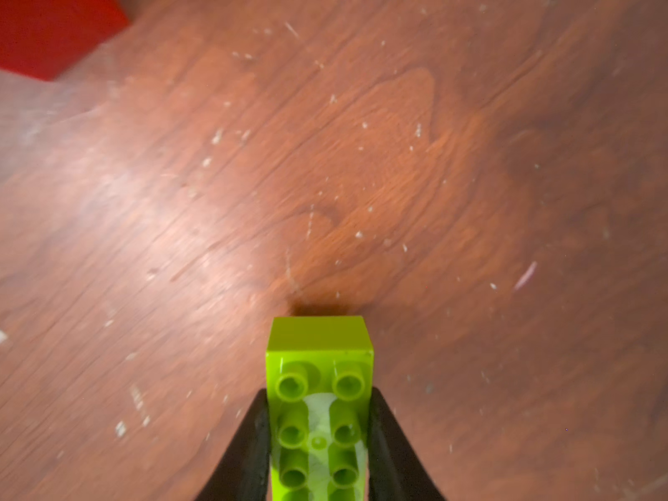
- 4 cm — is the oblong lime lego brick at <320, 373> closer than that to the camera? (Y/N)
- N
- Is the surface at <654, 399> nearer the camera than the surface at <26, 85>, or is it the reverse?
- the surface at <26, 85>
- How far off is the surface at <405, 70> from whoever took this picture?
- around 8.5 cm
